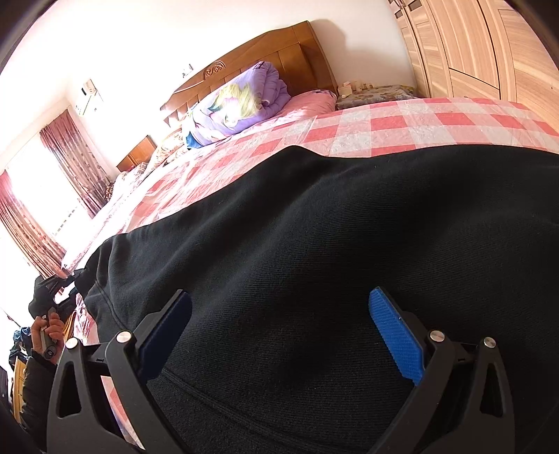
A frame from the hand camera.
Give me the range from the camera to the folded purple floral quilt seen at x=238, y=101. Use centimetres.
102.0
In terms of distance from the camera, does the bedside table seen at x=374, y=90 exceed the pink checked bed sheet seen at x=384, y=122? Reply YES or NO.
YES
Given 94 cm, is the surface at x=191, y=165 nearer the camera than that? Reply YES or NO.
YES
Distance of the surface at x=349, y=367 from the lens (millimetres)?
90
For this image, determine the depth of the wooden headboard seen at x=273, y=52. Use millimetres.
1175
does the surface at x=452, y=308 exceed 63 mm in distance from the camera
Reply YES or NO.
YES
